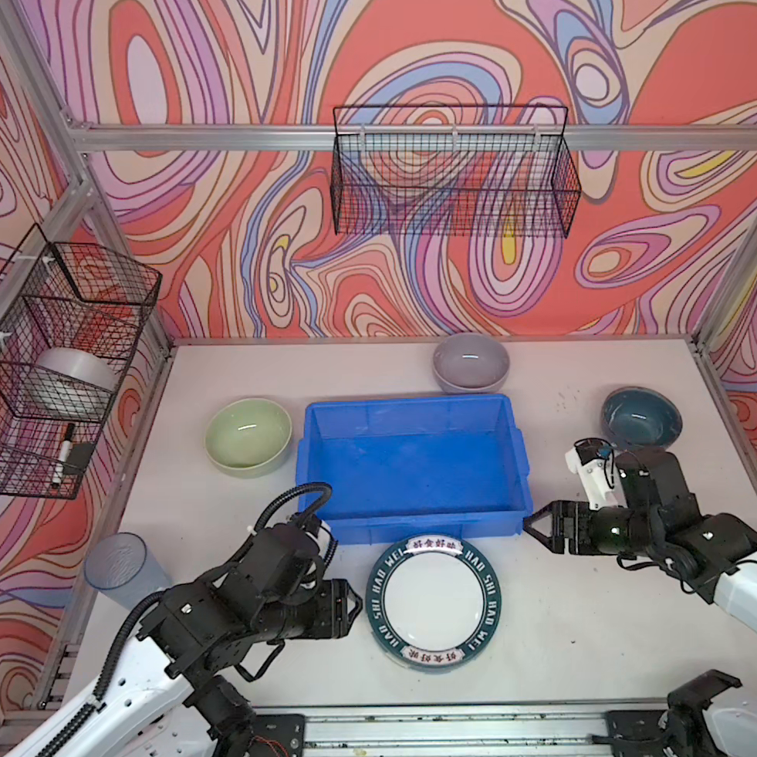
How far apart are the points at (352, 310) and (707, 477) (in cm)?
76.9
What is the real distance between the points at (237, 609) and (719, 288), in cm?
115.7
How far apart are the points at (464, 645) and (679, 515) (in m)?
0.358
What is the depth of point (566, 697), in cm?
79.4
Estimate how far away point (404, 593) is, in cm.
85.3
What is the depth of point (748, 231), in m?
1.090
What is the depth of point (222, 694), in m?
0.669
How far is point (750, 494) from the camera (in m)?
1.013
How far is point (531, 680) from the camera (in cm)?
81.5
